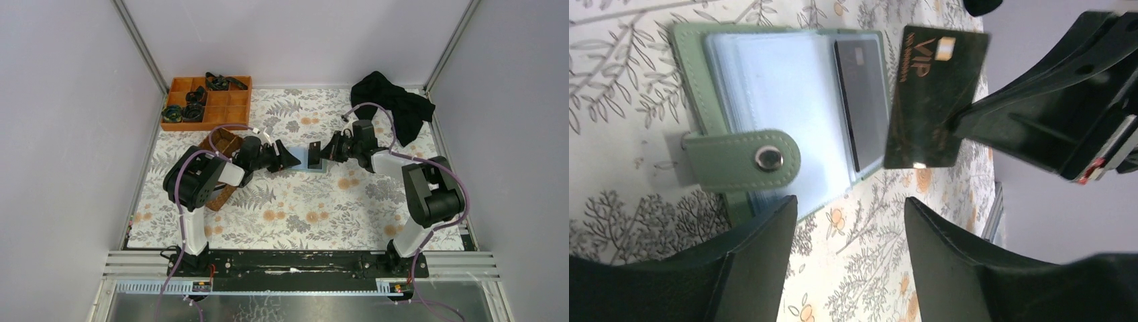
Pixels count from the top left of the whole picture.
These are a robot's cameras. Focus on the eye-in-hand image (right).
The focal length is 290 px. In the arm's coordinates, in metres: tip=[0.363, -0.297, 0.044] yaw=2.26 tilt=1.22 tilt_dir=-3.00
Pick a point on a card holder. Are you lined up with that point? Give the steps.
Card holder: pixel (703, 87)
Where the gripper would land if lowered vertically: (817, 198)
Offset right in the picture ~ -0.061 m
Offset up in the picture ~ 0.049 m
Picture right, in the arm's axes = (cos(yaw), sin(yaw)) = (cos(2.26), sin(2.26)) = (-0.636, 0.772)
Picture up, in the arm's axes = (-sin(yaw), cos(yaw)) = (-0.772, -0.636)
Move = offset right * picture right + offset up * picture up = -0.061 * (-0.636, 0.772) + 0.049 * (-0.772, -0.636) = (0.001, -0.078) m
Target = tip + move = (0.363, -0.297) + (0.001, -0.078) = (0.364, -0.375) m
Length of the move = sqrt(0.001**2 + (-0.078)**2) = 0.078 m
Lined up (within 0.02 m)? 0.078 >= 0.02, so no
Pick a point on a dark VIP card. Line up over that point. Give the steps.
Dark VIP card: pixel (935, 97)
Where the gripper would land if lowered vertically: (817, 198)
Offset right in the picture ~ 0.043 m
Offset up in the picture ~ 0.059 m
Picture right, in the arm's axes = (cos(yaw), sin(yaw)) = (cos(2.26), sin(2.26)) = (-0.636, 0.772)
Picture up, in the arm's axes = (-sin(yaw), cos(yaw)) = (-0.772, -0.636)
Move = offset right * picture right + offset up * picture up = 0.043 * (-0.636, 0.772) + 0.059 * (-0.772, -0.636) = (-0.073, -0.004) m
Target = tip + move = (0.363, -0.297) + (-0.073, -0.004) = (0.290, -0.301) m
Length of the move = sqrt((-0.073)**2 + (-0.004)**2) = 0.073 m
Already lined up (within 0.02 m)? 0.073 >= 0.02, so no
